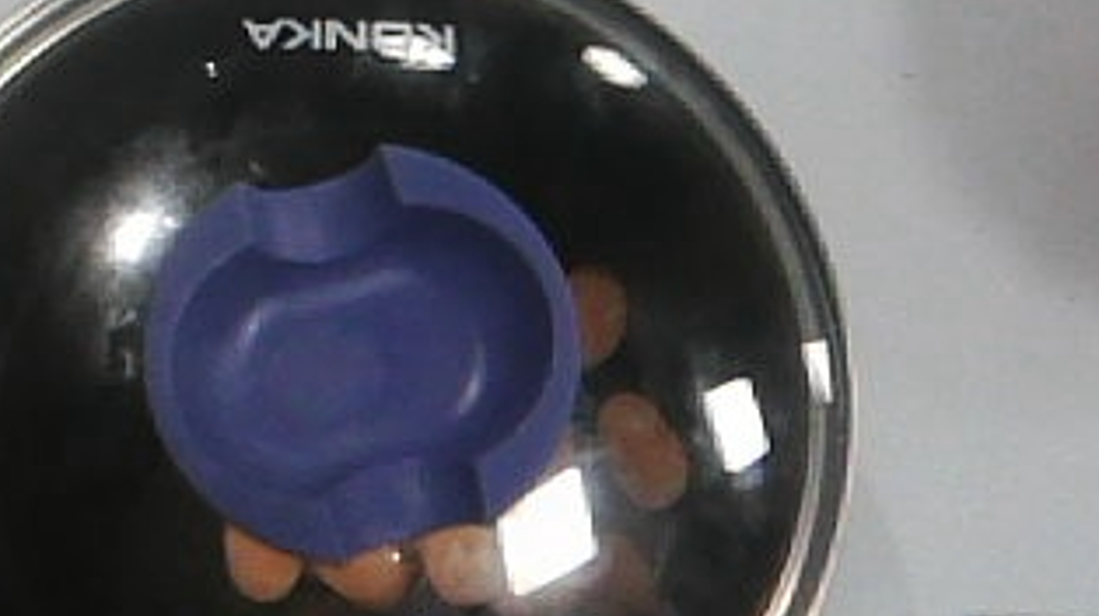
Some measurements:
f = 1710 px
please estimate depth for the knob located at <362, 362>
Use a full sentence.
The distance from the camera to the knob located at <362, 362> is 24.5 centimetres.
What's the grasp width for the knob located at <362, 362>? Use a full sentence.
The knob located at <362, 362> is roughly 6.0 centimetres across.
